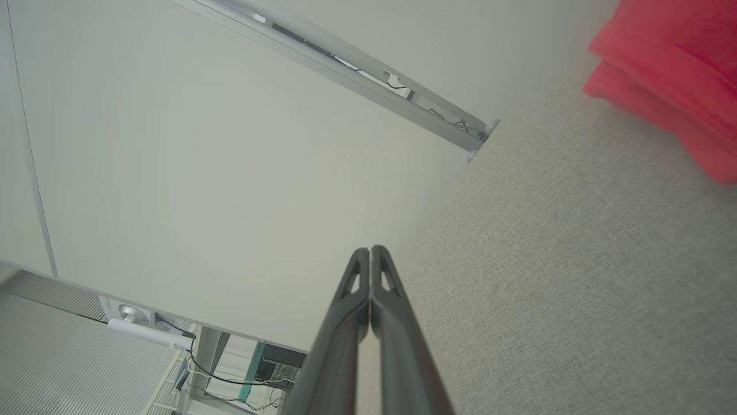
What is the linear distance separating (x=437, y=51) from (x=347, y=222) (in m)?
0.461

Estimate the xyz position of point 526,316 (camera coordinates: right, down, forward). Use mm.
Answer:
(116, 62, 202)

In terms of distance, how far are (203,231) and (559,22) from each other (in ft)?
3.289

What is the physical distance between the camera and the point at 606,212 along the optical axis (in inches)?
6.85

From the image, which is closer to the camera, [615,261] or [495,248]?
[615,261]

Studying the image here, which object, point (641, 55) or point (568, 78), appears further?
point (568, 78)

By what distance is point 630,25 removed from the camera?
0.478 ft

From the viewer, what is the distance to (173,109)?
658 mm

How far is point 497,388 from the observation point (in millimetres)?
203

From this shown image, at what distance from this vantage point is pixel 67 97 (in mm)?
647

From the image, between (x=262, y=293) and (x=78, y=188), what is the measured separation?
601 millimetres

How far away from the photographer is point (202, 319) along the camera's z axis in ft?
3.484

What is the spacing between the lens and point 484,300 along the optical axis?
0.249m

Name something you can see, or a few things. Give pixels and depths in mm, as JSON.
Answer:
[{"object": "garment", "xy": [674, 75], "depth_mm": 121}]

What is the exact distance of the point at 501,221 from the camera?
0.269 m

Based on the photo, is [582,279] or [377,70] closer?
[582,279]

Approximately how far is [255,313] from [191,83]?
2.506ft

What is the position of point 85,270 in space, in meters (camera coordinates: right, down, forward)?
(-0.976, 0.144, 0.970)
